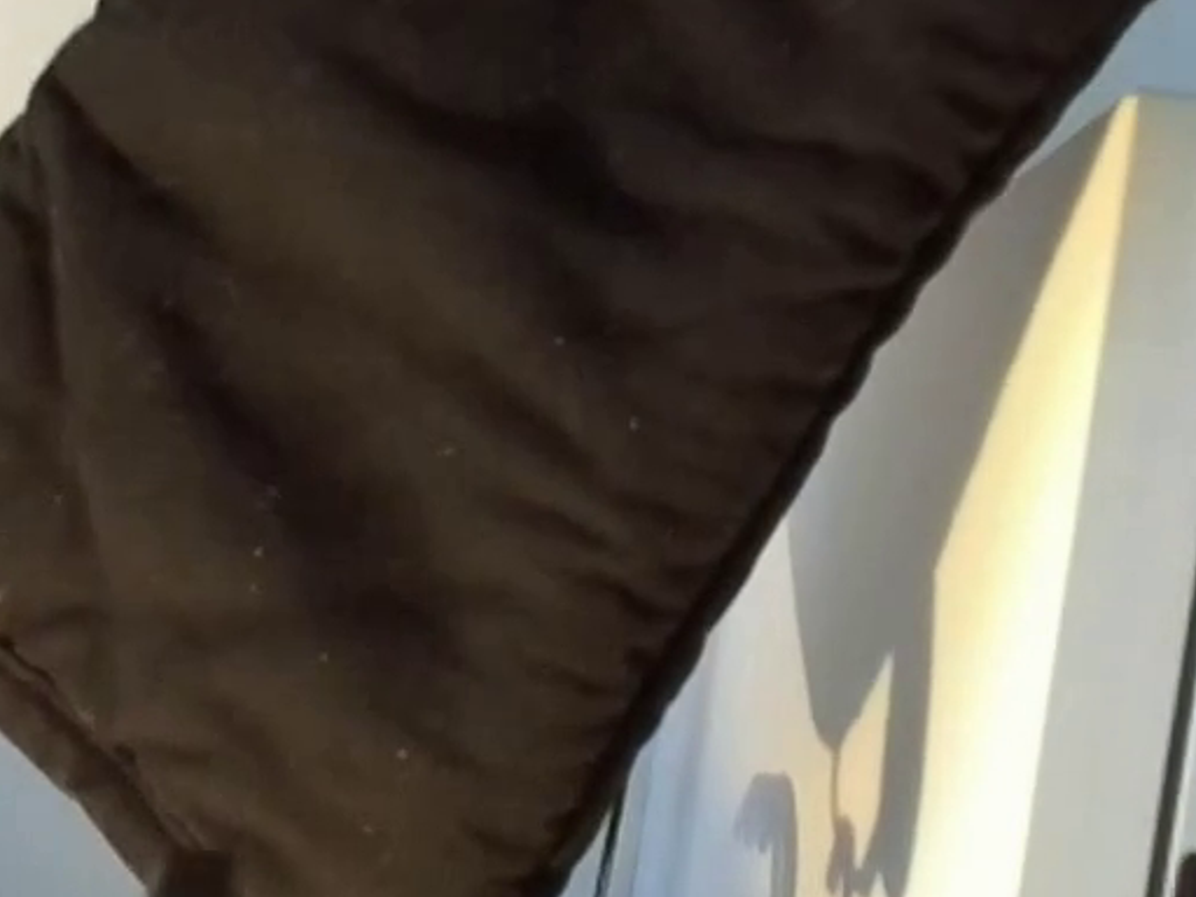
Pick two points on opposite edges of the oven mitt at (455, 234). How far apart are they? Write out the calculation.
Real span ≈ 13.1 cm
Edge pixels: (93, 14), (814, 452)
Span in the image = √((814 - 93)² + (452 - 14)²) = 844 px
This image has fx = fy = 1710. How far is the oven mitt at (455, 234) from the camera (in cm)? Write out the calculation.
Distance = focal length · real span / span in the image = 1710 · 13.1 / 844 = 26.5 cm
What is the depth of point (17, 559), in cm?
27.8
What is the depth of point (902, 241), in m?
0.230
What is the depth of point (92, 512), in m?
0.272
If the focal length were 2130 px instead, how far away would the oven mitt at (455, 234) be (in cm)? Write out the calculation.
Distance = focal length · real span / span in the image = 2130 · 13.1 / 844 = 33.1 cm
